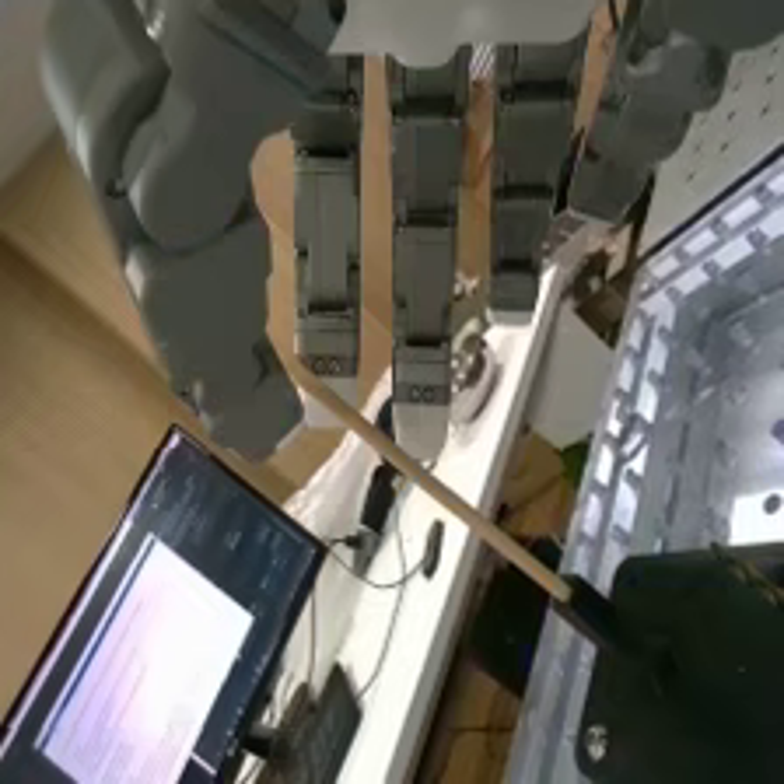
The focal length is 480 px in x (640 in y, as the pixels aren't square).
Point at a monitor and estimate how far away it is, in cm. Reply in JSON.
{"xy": [176, 638], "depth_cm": 77.8}
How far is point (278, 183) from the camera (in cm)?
274.3
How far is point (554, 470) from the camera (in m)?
1.892
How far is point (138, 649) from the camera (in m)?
0.768
